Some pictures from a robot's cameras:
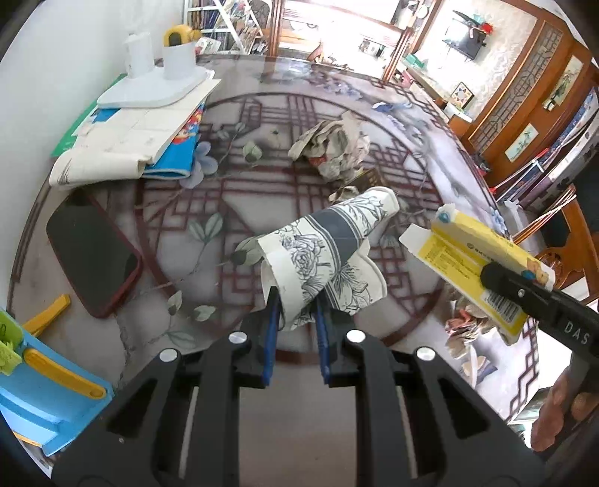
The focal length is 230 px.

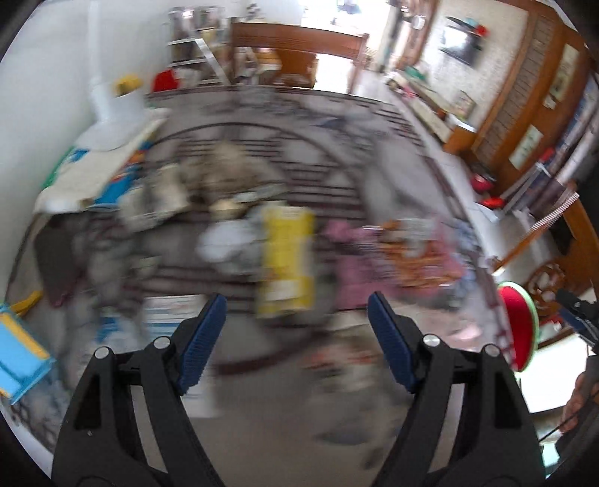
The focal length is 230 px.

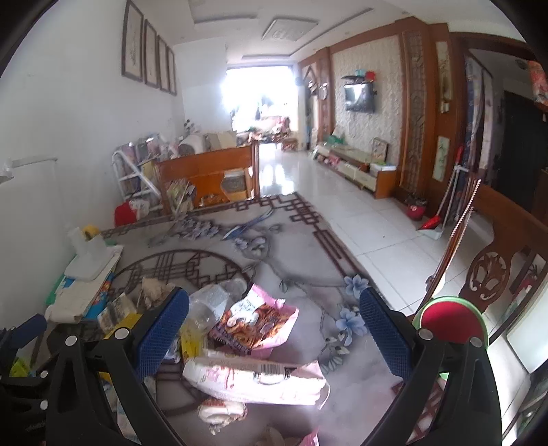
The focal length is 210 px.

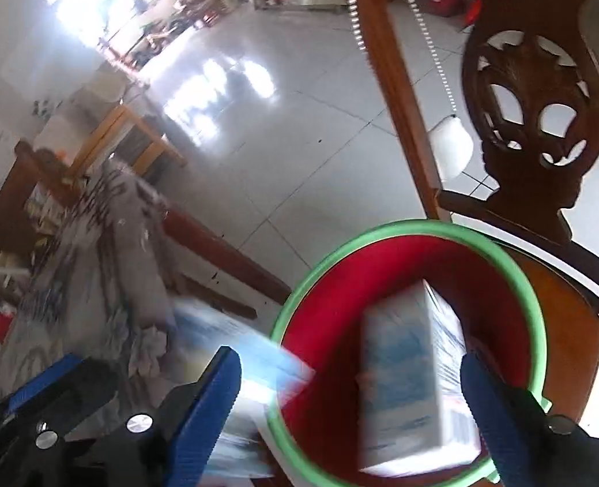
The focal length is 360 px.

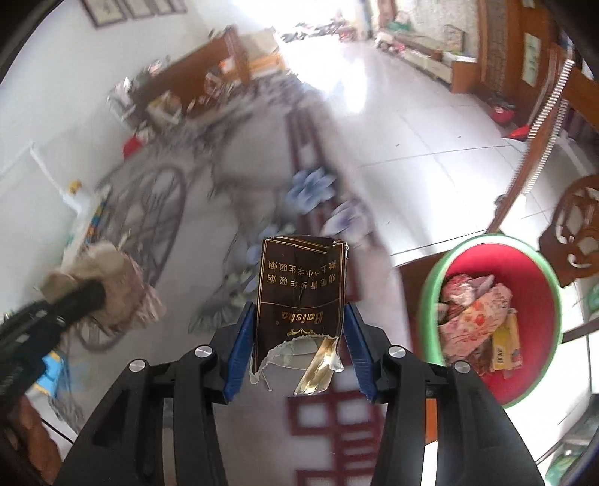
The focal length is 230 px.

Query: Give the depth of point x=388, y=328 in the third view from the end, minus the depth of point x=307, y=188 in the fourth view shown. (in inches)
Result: -53.1 inches.
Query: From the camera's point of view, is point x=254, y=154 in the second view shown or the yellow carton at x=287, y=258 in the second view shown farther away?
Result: Point x=254, y=154 in the second view shown.
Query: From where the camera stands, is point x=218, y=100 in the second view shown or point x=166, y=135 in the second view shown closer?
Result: Point x=166, y=135 in the second view shown.
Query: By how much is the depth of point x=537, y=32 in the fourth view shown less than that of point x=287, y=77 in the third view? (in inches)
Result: 164.3 inches.
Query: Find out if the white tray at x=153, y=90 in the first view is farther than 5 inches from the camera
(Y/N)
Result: Y.
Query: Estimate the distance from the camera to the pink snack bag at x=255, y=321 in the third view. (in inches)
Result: Roughly 11.1 inches.
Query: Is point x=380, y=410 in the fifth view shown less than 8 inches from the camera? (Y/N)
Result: Y.
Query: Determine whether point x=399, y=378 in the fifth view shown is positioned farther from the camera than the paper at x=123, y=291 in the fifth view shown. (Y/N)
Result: N.
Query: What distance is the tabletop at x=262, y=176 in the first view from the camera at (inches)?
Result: Roughly 10.3 inches.
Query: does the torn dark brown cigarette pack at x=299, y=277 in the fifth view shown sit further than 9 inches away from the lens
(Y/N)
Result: N.
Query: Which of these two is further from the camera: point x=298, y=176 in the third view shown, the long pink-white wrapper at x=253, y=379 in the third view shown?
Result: Point x=298, y=176 in the third view shown.
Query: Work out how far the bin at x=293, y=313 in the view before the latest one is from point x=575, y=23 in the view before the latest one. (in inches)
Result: Roughly 14.6 inches.
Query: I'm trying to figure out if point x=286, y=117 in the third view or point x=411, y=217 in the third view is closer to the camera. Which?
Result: Point x=411, y=217 in the third view.
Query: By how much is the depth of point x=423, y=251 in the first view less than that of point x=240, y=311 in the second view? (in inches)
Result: 2.3 inches.
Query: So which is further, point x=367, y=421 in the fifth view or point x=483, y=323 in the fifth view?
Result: Point x=483, y=323 in the fifth view.
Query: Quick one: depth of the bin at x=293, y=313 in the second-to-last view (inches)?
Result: Roughly 13.4 inches.
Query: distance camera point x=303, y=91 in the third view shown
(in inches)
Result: Roughly 167.1 inches.
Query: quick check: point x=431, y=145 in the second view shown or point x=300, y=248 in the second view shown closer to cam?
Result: Point x=300, y=248 in the second view shown.
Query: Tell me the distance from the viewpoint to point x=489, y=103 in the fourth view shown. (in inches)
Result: Roughly 12.7 inches.
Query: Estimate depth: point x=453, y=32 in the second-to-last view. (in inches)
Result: Roughly 58.2 inches.
